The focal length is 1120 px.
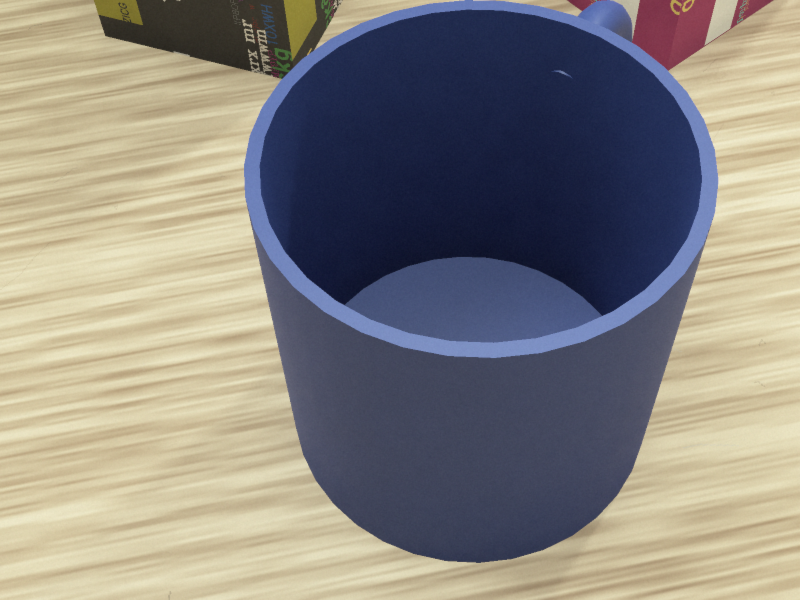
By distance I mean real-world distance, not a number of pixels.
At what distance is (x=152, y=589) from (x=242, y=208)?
114 mm

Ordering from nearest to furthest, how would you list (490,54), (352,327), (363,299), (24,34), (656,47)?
(352,327) → (490,54) → (363,299) → (656,47) → (24,34)

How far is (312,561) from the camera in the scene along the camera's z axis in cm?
26.3

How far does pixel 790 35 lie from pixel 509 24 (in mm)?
160

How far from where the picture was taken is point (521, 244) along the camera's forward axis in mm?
298

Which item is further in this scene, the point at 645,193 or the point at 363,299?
the point at 363,299

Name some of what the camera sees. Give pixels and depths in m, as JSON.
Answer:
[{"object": "mug", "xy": [477, 238], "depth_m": 0.301}]

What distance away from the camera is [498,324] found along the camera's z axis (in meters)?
0.295

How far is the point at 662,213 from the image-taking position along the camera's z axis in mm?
241

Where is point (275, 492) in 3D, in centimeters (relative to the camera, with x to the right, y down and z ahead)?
(-3.0, 4.7, 27.4)

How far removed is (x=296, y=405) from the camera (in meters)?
0.251

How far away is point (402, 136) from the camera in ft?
0.867

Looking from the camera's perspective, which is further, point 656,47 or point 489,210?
point 656,47

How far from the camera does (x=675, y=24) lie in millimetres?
335

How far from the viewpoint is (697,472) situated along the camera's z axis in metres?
0.273

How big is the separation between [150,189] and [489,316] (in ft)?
0.358

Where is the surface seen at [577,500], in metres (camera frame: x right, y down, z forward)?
(0.039, 0.044, 0.248)

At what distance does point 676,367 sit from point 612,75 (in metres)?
0.089
